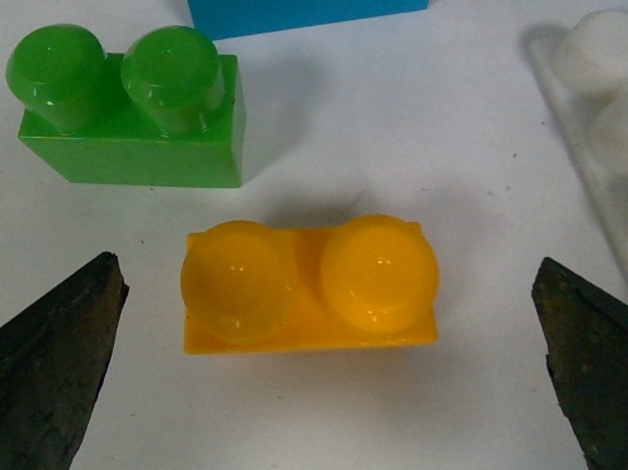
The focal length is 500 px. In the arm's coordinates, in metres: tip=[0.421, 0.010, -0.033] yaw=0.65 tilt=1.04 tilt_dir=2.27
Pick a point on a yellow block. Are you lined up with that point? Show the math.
Yellow block: at (308, 287)
Spot straight below the gripper: (324, 285)
Gap right in the picture ≈ -0.003 m
Gap up in the picture ≈ 0.003 m
Picture right, in the arm's axes = (cos(yaw), sin(yaw)) = (cos(0.65), sin(0.65)) = (0.796, 0.605)
Picture up, in the arm's axes = (-sin(yaw), cos(yaw)) = (-0.605, 0.796)
Move = gap right × picture right + gap up × picture up = -0.003 × (0.796, 0.605) + 0.003 × (-0.605, 0.796) = (-0.004, 0.001) m
Target = tip + move = (0.421, 0.010) + (-0.004, 0.001) = (0.417, 0.011) m
Distance to move = √((-0.004)² + 0.001²) = 0.004 m
Lined up (within 0.02 m)? 0.004 < 0.02, so yes
